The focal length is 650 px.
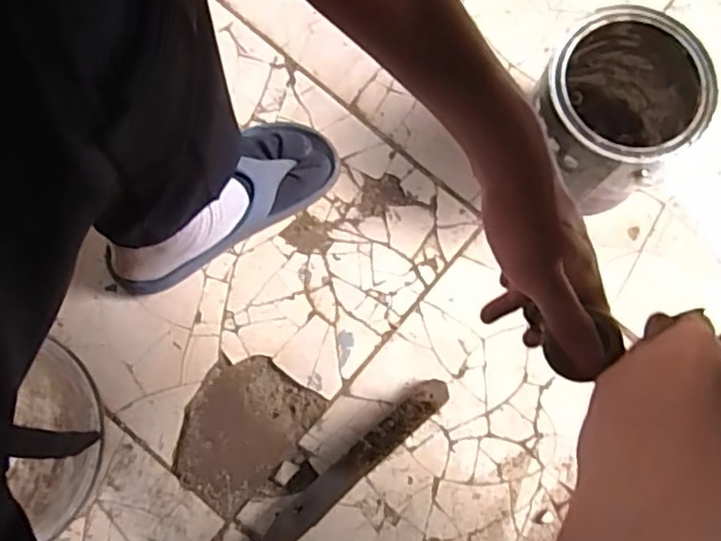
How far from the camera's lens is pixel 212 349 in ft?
2.170

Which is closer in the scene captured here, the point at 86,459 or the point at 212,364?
the point at 86,459

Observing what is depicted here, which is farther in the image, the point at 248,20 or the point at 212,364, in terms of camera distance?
the point at 248,20

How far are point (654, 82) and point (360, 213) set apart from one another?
13.12 inches

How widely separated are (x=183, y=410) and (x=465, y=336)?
0.969ft

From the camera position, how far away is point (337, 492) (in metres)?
0.620

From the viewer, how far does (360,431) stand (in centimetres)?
65.2

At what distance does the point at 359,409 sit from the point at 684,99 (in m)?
0.451

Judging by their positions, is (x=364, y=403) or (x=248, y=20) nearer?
(x=364, y=403)

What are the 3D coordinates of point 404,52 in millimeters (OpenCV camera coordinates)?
(21, -101, 304)

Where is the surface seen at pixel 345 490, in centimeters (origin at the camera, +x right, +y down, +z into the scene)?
(-1.4, 21.3, 62.1)

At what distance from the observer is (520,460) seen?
2.138 feet

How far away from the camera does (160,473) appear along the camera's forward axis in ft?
2.062

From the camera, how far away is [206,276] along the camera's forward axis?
0.671m

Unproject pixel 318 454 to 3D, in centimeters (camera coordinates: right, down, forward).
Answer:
(-4.2, 18.5, 64.8)

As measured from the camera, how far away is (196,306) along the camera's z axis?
2.179 ft

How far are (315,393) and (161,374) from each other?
0.155m

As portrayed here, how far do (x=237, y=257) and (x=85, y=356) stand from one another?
177 millimetres

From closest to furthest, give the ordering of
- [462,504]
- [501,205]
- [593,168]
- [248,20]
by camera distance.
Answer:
[501,205] → [593,168] → [462,504] → [248,20]

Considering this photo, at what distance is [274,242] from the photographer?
0.687 m

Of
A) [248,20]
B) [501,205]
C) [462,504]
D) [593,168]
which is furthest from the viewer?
[248,20]

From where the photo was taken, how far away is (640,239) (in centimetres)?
70.0

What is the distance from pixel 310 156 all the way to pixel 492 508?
400 millimetres
